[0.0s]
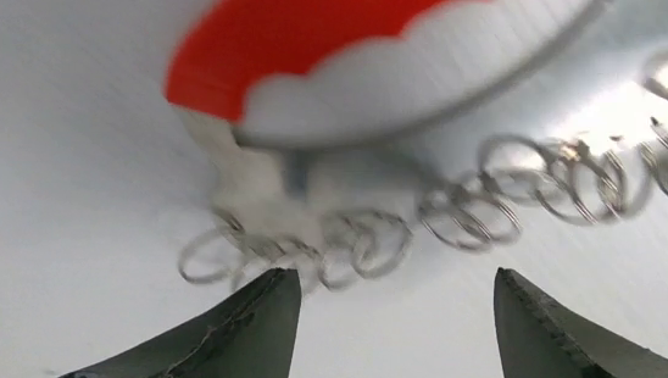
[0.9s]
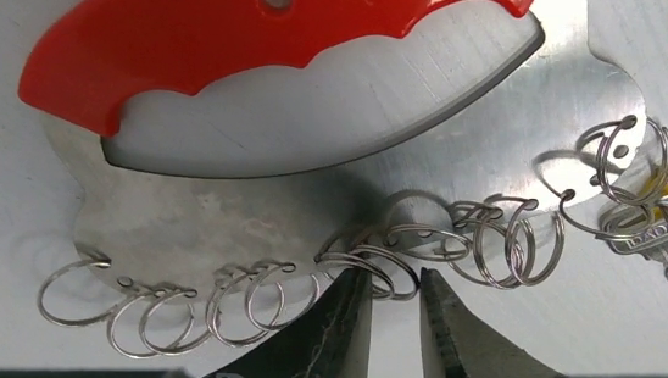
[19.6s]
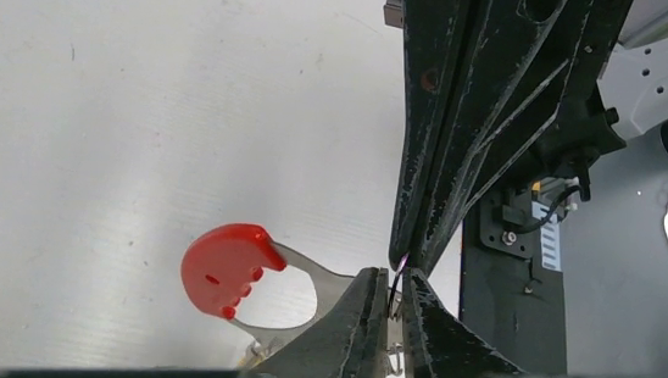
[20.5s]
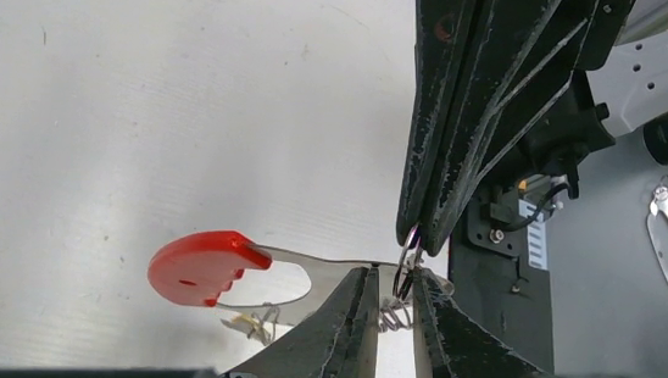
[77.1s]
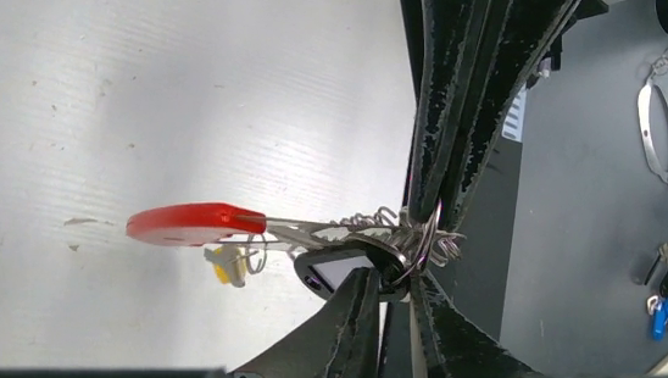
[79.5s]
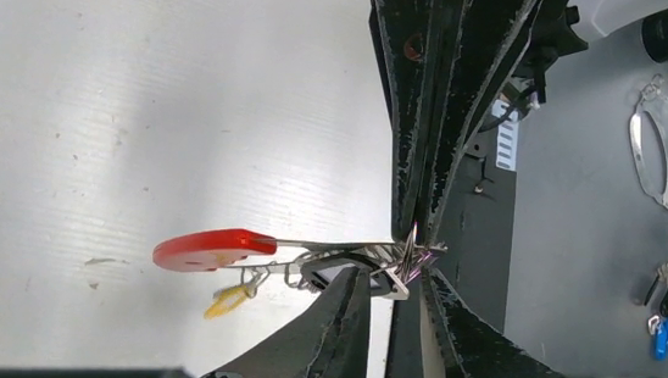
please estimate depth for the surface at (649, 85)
In this image, the depth of the surface at (649, 85) is roughly 67.7 centimeters.
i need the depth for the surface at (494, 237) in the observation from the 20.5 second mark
The camera is separated from the surface at (494, 237) in the observation from the 20.5 second mark by 49.6 centimeters.
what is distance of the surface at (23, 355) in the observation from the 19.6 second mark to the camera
Seen from the camera, the surface at (23, 355) in the observation from the 19.6 second mark lies at a depth of 32.7 centimeters.
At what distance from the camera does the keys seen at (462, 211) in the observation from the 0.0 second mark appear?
The keys seen at (462, 211) in the observation from the 0.0 second mark lies at roughly 16.7 centimeters from the camera.
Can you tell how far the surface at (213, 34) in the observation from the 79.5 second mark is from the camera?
The distance from the camera to the surface at (213, 34) in the observation from the 79.5 second mark comes out to 42.5 centimeters.
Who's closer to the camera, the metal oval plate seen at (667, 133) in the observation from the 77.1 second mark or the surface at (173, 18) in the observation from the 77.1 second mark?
Looking at the metal oval plate seen at (667, 133) in the observation from the 77.1 second mark and the surface at (173, 18) in the observation from the 77.1 second mark, the camera sits closer to the surface at (173, 18) in the observation from the 77.1 second mark.
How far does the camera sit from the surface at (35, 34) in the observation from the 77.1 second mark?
The depth of the surface at (35, 34) in the observation from the 77.1 second mark is 34.4 centimeters.
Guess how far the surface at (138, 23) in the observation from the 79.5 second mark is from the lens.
Looking through the camera, the surface at (138, 23) in the observation from the 79.5 second mark is about 40.2 centimeters away.
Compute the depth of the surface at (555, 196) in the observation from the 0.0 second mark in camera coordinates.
The estimated depth of the surface at (555, 196) in the observation from the 0.0 second mark from the camera is 16.1 centimeters.
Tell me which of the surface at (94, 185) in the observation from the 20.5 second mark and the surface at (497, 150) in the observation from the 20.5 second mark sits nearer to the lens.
In the depth comparison of the surface at (94, 185) in the observation from the 20.5 second mark and the surface at (497, 150) in the observation from the 20.5 second mark, the closer one is the surface at (497, 150) in the observation from the 20.5 second mark.
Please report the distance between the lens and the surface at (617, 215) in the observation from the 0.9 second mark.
The depth of the surface at (617, 215) in the observation from the 0.9 second mark is 14.2 centimeters.
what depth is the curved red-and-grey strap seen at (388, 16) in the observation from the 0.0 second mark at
The estimated depth of the curved red-and-grey strap seen at (388, 16) in the observation from the 0.0 second mark from the camera is 12.4 centimeters.
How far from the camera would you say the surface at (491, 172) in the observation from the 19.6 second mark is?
The estimated depth of the surface at (491, 172) in the observation from the 19.6 second mark from the camera is 16.5 centimeters.
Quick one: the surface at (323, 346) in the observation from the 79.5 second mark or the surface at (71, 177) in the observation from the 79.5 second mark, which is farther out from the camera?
For the surface at (71, 177) in the observation from the 79.5 second mark versus the surface at (323, 346) in the observation from the 79.5 second mark, the deeper object is the surface at (71, 177) in the observation from the 79.5 second mark.
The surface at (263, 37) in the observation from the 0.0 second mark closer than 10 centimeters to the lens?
no
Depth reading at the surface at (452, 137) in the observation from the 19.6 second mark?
The estimated depth of the surface at (452, 137) in the observation from the 19.6 second mark from the camera is 13.4 centimeters.
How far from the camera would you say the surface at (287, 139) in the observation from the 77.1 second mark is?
The photo places the surface at (287, 139) in the observation from the 77.1 second mark at a depth of 41.0 centimeters.
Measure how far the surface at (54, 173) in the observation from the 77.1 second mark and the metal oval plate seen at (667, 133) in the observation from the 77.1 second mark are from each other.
The 3D distance between the surface at (54, 173) in the observation from the 77.1 second mark and the metal oval plate seen at (667, 133) in the observation from the 77.1 second mark comes to 68.3 centimeters.
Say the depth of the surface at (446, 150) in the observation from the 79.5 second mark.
The scene depth at the surface at (446, 150) in the observation from the 79.5 second mark is 13.3 centimeters.
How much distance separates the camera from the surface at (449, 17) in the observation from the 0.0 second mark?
The distance between the lens and the surface at (449, 17) in the observation from the 0.0 second mark is 12.7 centimeters.
